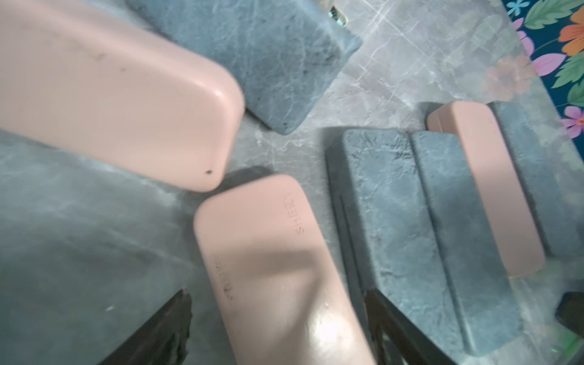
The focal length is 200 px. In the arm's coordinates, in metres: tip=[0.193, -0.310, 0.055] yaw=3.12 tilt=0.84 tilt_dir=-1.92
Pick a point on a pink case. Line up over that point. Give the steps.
Pink case: pixel (290, 322)
Where the gripper would land: (278, 295)
Gap right in the image ≈ 0.007 m
Gap up in the image ≈ -0.011 m
Image right, in the arm's axes = (cos(yaw), sin(yaw)) = (cos(3.12), sin(3.12)) = (-1.000, 0.022)
Image up, in the arm's axes = (-sin(yaw), cos(yaw)) = (-0.022, -1.000)
Move = gap right · image right + gap up · image up = 0.007 · (-1.000, 0.022) + (-0.011) · (-0.022, -1.000) = (-0.007, 0.011) m
New position = tip + move = (0.193, -0.310) + (-0.007, 0.011) = (0.186, -0.299) m
Distance to move = √((-0.007)² + 0.011²) = 0.013 m
Lined up before the move (within 0.02 m)? 0.013 < 0.02, so yes
